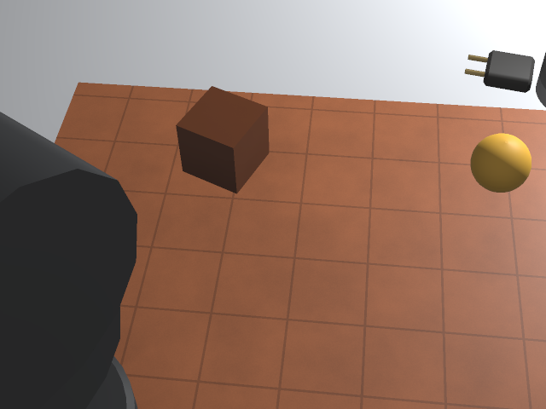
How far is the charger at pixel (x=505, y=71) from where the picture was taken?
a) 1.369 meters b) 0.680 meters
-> b
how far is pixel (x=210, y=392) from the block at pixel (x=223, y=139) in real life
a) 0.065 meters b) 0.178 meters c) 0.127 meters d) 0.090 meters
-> b
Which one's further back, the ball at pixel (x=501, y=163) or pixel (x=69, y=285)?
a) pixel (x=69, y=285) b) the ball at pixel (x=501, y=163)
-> b
